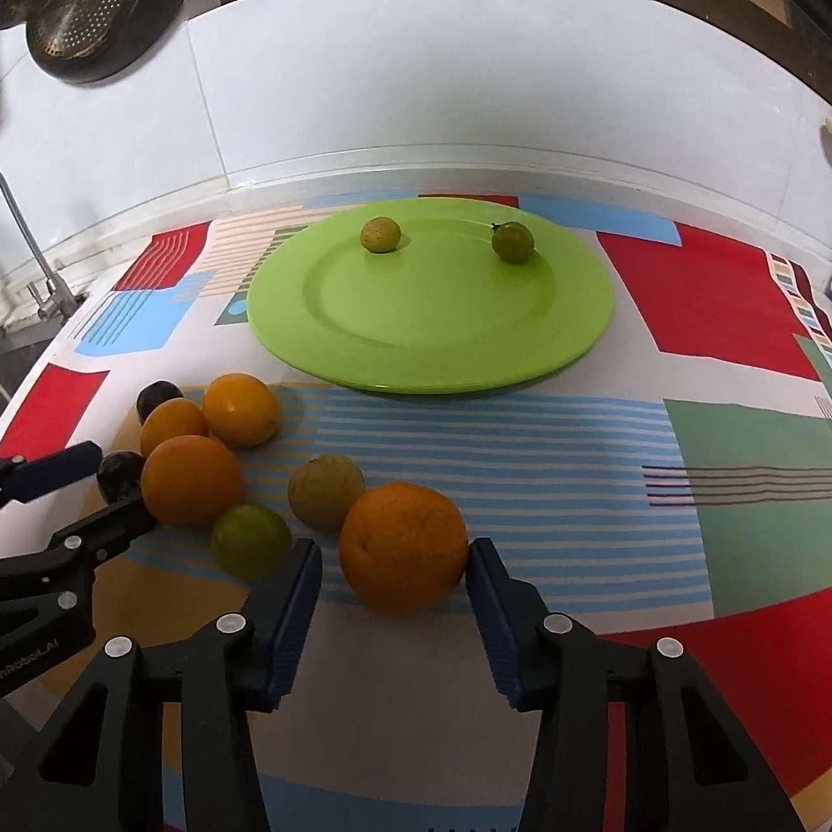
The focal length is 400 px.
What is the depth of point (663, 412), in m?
0.161
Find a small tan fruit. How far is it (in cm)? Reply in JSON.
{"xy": [381, 233], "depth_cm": 24.2}
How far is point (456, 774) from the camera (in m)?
0.090
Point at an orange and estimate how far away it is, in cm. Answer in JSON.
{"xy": [403, 546], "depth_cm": 10.3}
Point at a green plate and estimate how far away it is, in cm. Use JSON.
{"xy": [435, 314], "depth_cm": 20.8}
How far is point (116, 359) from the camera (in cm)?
23.4
